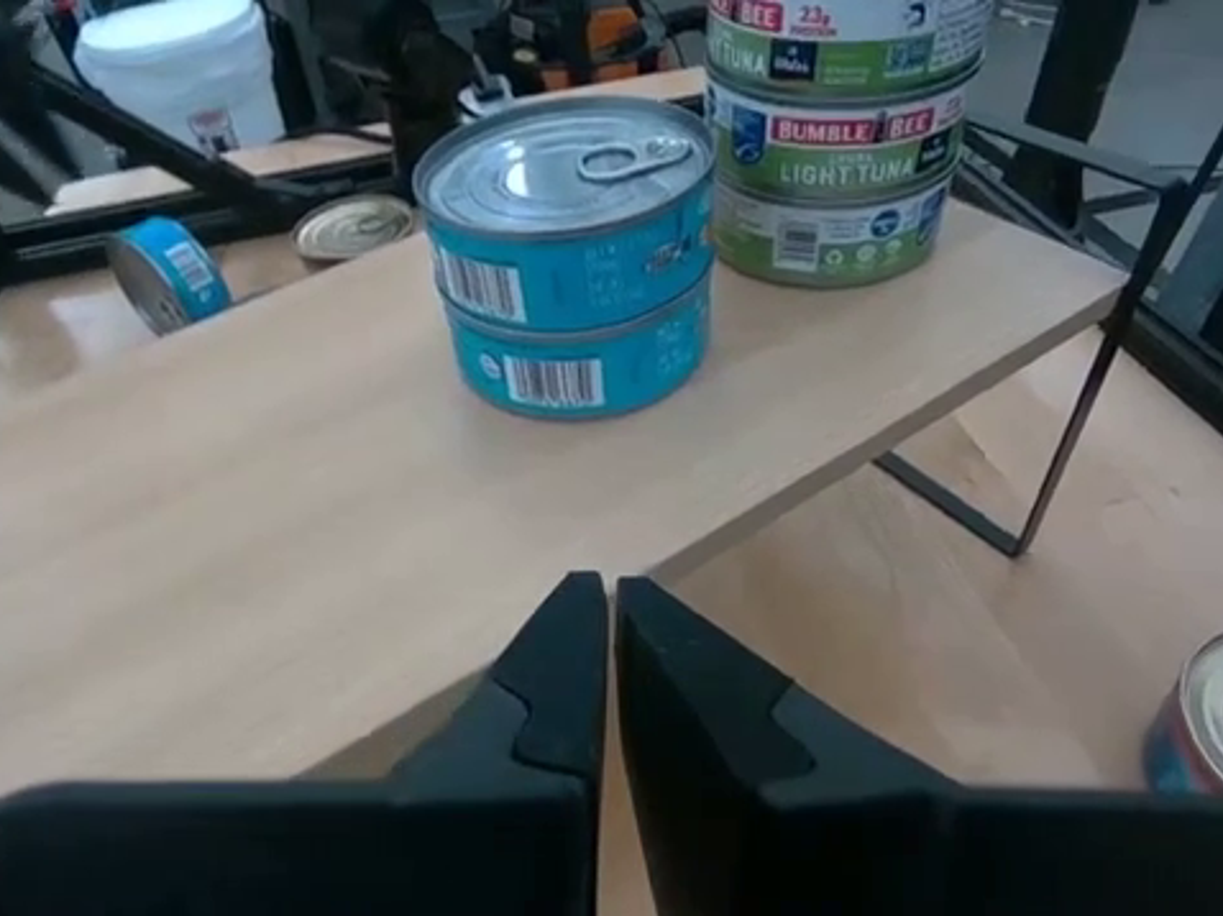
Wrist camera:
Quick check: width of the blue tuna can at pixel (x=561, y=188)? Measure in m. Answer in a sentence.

In reality, the blue tuna can at pixel (x=561, y=188) is 0.076 m wide.

